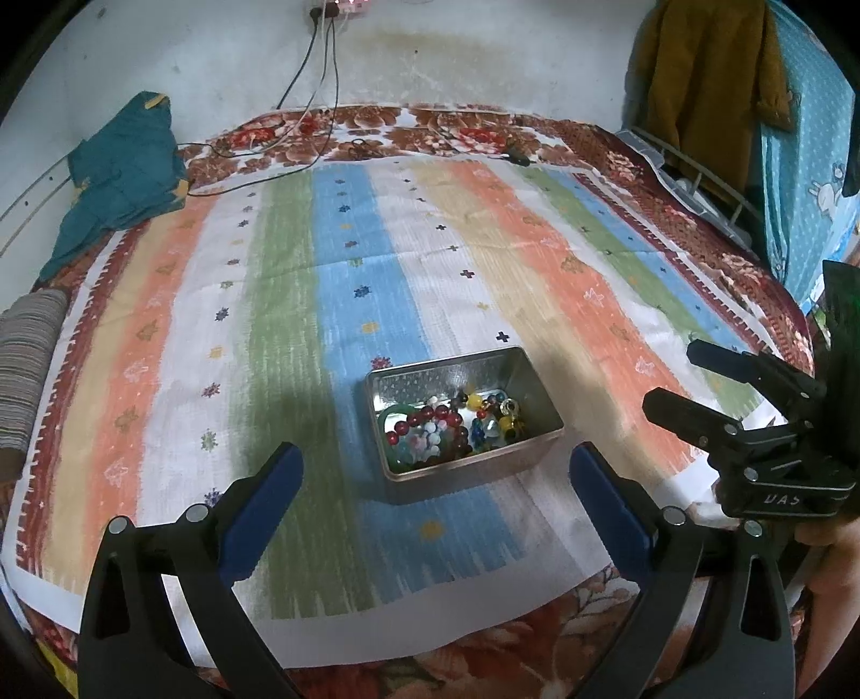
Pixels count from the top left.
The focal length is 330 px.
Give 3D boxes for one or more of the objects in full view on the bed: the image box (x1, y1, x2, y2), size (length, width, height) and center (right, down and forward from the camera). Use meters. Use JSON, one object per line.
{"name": "silver metal tray", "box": [366, 346, 564, 503], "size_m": [0.149, 0.108, 0.064], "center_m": [0.027, 0.063, 0.274]}

